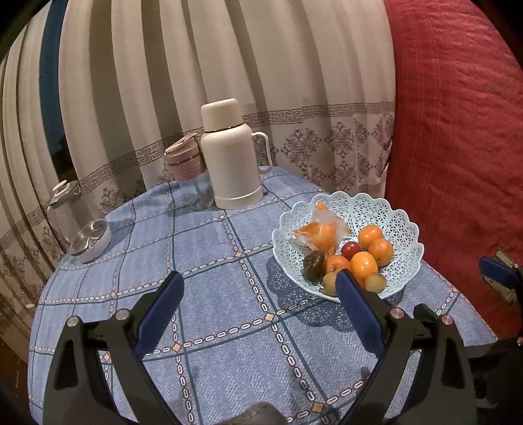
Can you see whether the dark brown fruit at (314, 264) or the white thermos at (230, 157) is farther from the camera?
white thermos
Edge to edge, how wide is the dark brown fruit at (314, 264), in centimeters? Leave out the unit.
2.7
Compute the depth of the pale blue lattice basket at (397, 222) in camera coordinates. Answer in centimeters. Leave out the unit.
26.5
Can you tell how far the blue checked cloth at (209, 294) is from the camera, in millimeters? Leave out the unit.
271
